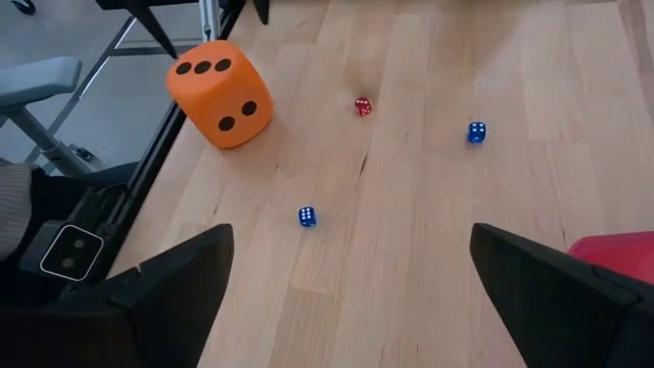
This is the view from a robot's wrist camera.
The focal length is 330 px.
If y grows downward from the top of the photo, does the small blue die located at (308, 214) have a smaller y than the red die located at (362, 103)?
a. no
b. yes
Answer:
a. no
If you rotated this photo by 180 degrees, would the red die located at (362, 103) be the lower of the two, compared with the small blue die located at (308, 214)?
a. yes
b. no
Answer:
a. yes
